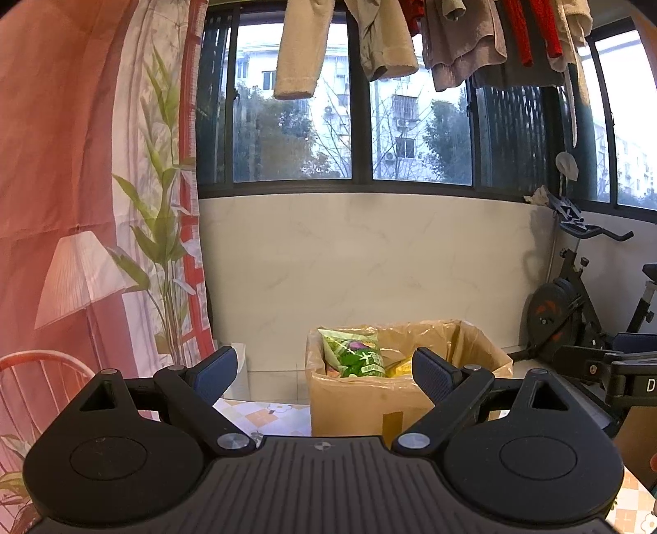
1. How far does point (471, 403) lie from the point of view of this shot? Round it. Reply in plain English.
7 cm, roughly.
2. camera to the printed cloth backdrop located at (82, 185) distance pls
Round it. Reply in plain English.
Roughly 36 cm from the viewpoint.
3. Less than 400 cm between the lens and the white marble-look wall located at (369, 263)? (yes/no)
yes
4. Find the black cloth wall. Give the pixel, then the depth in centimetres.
I can't see the black cloth wall here.
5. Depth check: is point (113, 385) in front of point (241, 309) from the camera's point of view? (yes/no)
yes
